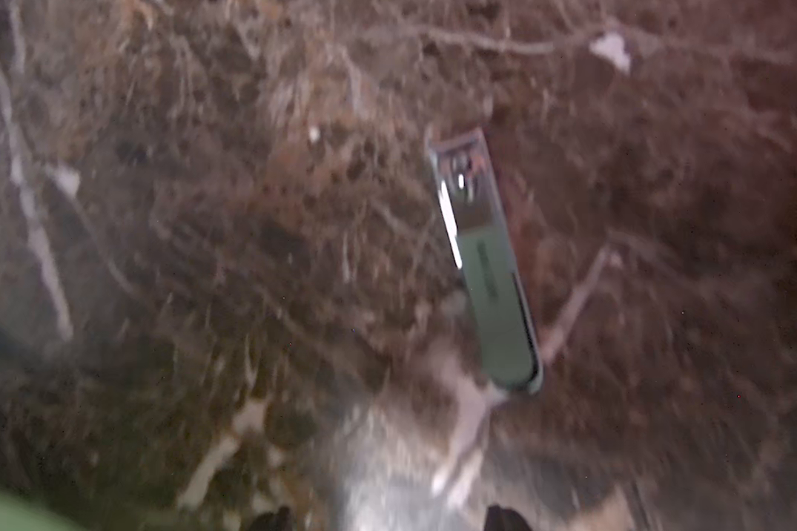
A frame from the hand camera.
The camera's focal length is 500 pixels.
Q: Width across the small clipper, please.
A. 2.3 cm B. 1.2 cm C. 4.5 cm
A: B
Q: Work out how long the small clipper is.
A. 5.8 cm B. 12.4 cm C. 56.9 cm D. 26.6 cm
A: A
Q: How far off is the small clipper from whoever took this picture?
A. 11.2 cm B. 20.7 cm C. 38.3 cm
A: A
